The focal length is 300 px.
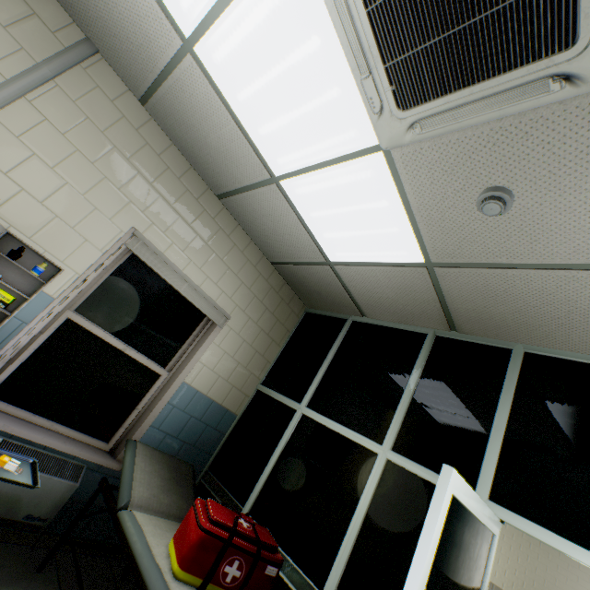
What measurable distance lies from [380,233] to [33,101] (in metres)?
2.73

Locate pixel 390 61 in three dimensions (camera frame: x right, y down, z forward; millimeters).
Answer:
(428, -1049, 1324)

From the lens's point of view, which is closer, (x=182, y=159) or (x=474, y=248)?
(x=474, y=248)

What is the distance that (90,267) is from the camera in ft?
8.03

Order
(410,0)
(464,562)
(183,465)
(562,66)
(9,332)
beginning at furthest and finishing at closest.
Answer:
(183,465)
(9,332)
(464,562)
(410,0)
(562,66)

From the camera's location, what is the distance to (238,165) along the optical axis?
256 cm

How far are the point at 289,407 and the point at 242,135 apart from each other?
272 centimetres

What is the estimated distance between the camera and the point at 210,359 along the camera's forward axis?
3.30m

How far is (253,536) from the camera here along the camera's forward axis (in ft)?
6.47

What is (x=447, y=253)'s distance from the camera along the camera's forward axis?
6.92 ft

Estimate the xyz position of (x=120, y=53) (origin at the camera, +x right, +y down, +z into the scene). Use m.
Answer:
(-1.33, -1.84, 2.25)

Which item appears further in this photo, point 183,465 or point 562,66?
point 183,465

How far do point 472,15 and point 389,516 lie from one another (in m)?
2.90

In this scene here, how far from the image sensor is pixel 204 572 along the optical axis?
1.76m

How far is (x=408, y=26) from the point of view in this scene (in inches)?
47.1

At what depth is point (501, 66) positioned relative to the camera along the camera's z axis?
115 centimetres

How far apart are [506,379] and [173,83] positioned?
343 cm

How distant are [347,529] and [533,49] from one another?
3003mm

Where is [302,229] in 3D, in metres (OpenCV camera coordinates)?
(0.07, -0.62, 2.80)

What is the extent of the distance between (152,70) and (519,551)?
8.63 metres

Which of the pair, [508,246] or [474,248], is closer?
[508,246]

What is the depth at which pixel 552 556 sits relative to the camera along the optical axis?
5047 millimetres

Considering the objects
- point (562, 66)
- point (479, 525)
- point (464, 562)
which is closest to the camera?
point (562, 66)
